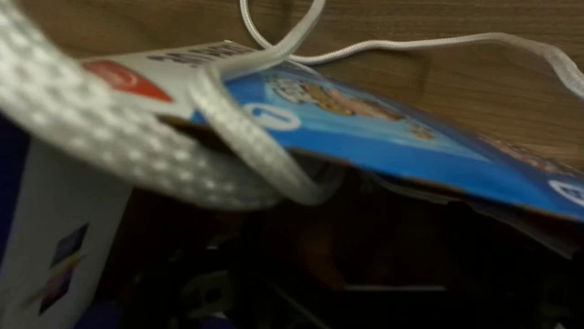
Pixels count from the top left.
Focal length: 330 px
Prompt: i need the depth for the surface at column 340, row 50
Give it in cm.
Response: 27.6 centimeters

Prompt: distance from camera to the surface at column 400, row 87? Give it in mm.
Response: 287 millimeters

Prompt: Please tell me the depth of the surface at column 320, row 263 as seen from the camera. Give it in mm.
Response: 348 millimeters

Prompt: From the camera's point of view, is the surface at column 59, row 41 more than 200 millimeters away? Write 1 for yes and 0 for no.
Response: 1

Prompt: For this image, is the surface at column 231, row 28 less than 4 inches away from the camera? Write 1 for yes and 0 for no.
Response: 0

